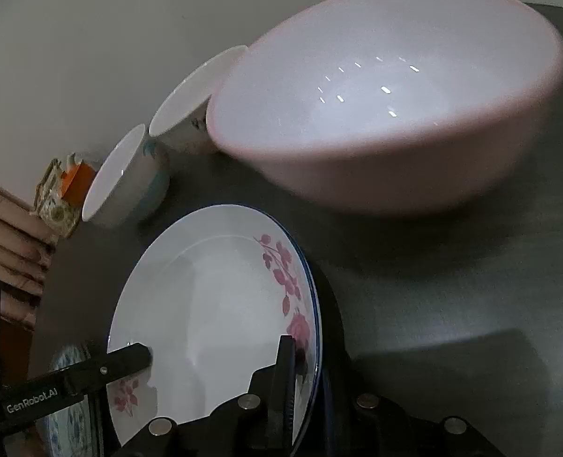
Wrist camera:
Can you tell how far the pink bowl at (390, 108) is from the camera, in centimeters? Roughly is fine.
15
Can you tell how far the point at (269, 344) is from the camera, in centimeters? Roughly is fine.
14
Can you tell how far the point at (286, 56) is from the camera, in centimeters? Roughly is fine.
15
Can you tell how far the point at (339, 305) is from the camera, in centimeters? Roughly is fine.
14
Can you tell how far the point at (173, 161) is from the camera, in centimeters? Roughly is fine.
32
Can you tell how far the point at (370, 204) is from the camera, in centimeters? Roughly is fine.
9
